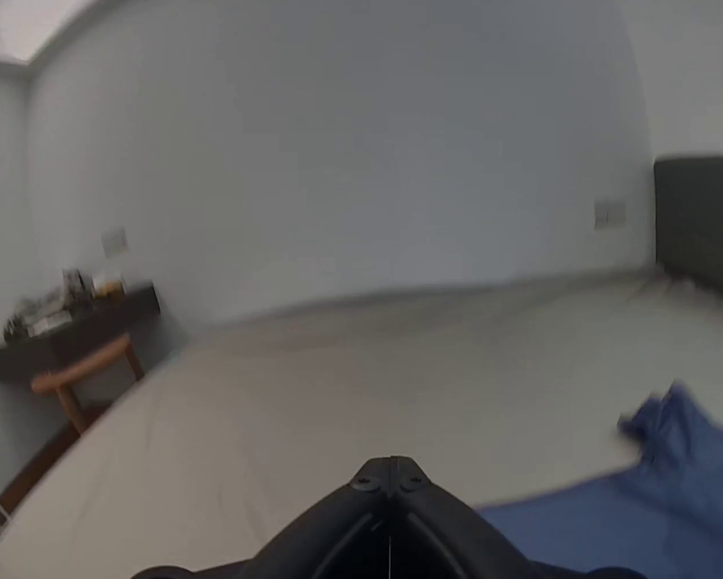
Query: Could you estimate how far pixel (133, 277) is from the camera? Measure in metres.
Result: 1.320 m
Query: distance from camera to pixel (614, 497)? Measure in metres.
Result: 0.261 m
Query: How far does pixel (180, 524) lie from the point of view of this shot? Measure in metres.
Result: 0.346 m
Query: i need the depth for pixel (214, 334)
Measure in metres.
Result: 1.193 m
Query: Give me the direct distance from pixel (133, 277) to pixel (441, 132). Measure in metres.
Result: 1.471 m
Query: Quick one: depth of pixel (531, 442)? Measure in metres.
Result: 0.405 m
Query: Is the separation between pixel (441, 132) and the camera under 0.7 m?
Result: No
